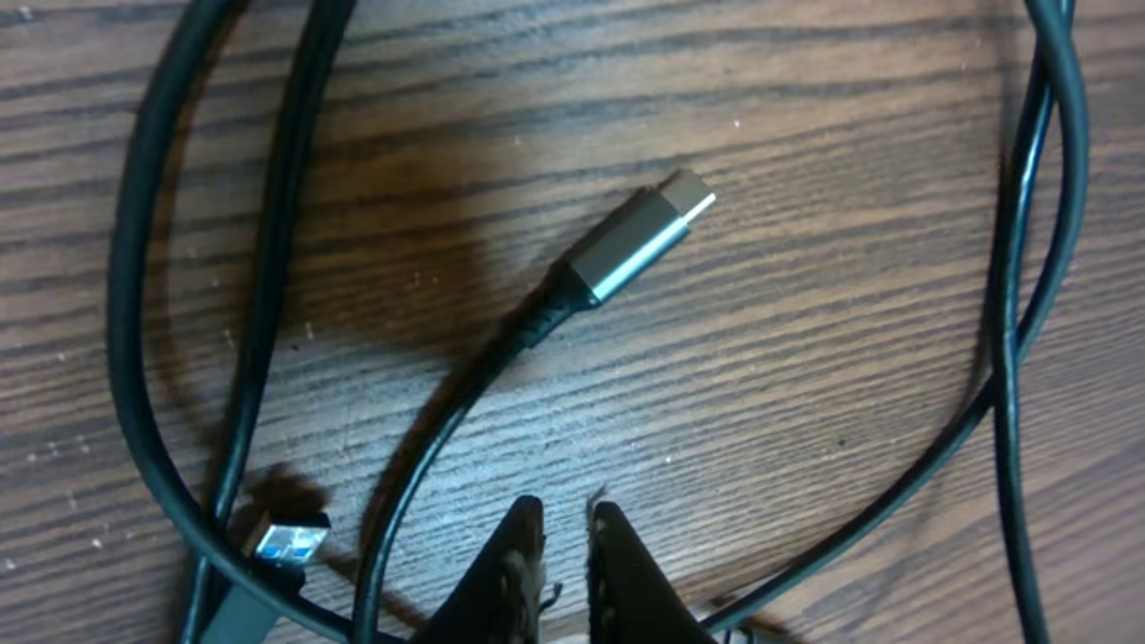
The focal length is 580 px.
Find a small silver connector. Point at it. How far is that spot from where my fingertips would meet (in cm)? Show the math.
Where the fingertips would meet: at (568, 529), depth: about 9.5 cm
Small silver connector: at (641, 229), depth: about 10.2 cm
Forward = object depth - fingertip depth = 10.2 - 9.5 = 0.7 cm
Right of the fingertips: about 1.3 cm
Down from the fingertips: about -5.0 cm
Straight-line distance = sqrt(forward^2 + right^2 + down^2) = sqrt(0.7^2 + 1.3^2 + (-5.0)^2) = 5.2 cm
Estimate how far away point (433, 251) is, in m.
0.102
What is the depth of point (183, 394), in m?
0.100
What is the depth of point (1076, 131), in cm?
11.3
